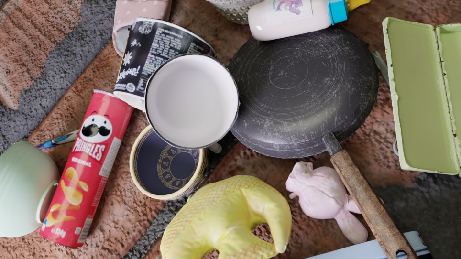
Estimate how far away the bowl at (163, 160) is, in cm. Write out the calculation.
Edges: (131, 150), (201, 181)
Physical size parallel to the image plane ≈ 10.8 cm
Size in pixels = √((201 − 131)² + (181 − 150)²) = 77 px
Focal length ≈ 440 px
Distance from the camera = focal length × physical size / size in pixels = 440 × 10.8 / 77 = 61.7 cm
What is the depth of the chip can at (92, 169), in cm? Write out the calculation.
Edges: (115, 97), (59, 244)
Physical size parallel to the image plane ≈ 24.1 cm
Size in pixels = √((115 − 59)² + (244 − 97)²) = 157 px
Distance from the camera = focal length × physical size / size in pixels = 440 × 24.1 / 157 = 67.5 cm
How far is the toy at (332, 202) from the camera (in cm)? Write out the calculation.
Edges: (286, 181), (367, 231)
Physical size parallel to the image plane ≈ 11.2 cm
Size in pixels = √((367 − 286)² + (231 − 181)²) = 95 px
Distance from the camera = focal length × physical size / size in pixels = 440 × 11.2 / 95 = 51.9 cm
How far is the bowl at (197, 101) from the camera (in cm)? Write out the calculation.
Edges: (191, 53), (191, 149)
Physical size parallel to the image plane ≈ 12.0 cm
Size in pixels = 149 − 53 = 96 px
Distance from the camera = focal length × physical size / size in pixels = 440 × 12.0 / 96 = 55.0 cm
